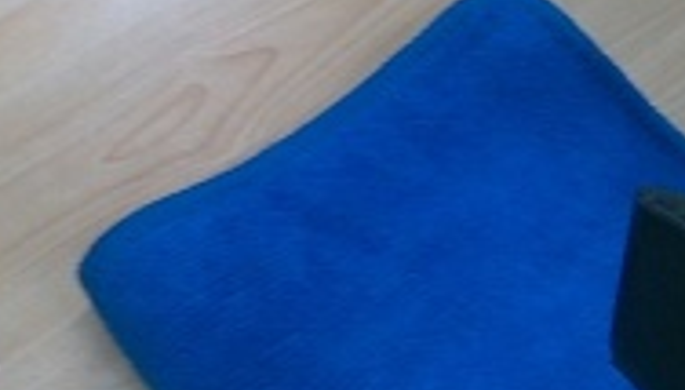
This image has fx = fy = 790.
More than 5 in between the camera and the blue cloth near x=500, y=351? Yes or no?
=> yes
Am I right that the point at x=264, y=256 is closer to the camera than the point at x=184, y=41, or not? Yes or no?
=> yes
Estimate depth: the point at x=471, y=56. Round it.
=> about 8 in
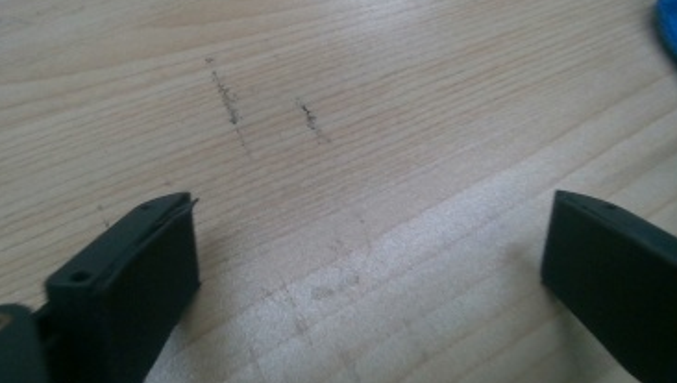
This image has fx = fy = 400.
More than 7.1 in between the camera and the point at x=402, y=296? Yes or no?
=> no
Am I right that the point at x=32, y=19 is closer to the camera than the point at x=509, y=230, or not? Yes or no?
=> no
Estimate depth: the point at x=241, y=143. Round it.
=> about 5 in
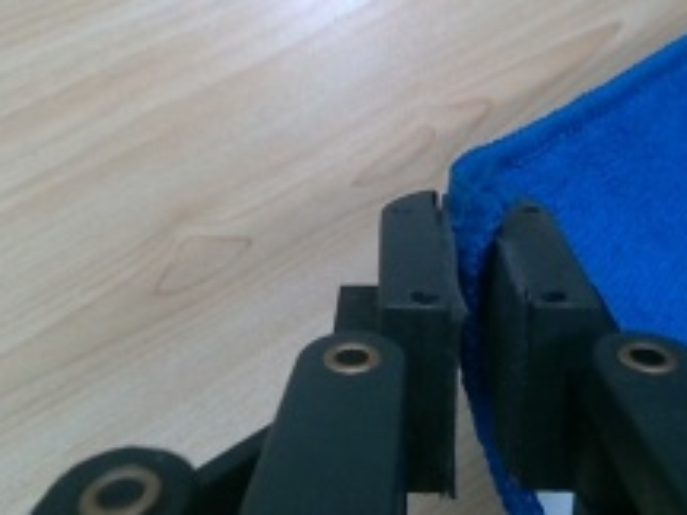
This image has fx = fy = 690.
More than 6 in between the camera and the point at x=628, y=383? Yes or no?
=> no
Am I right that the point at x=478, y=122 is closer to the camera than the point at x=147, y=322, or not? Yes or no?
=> no
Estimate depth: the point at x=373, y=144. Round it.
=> about 9 in
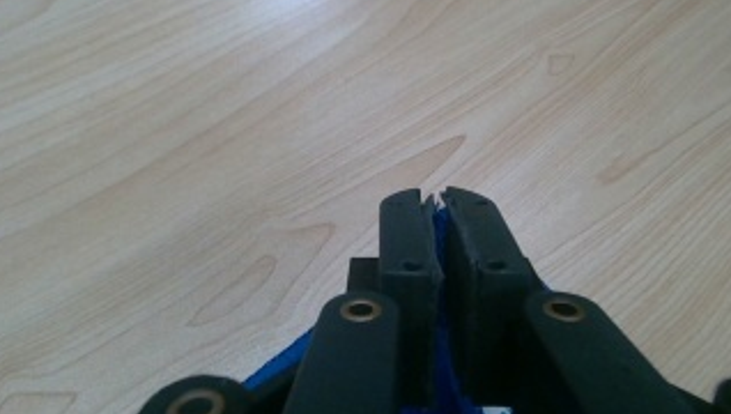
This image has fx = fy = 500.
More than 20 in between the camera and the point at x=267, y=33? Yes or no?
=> no
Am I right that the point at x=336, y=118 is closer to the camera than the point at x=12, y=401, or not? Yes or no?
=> no
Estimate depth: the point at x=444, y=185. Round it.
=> about 8 in
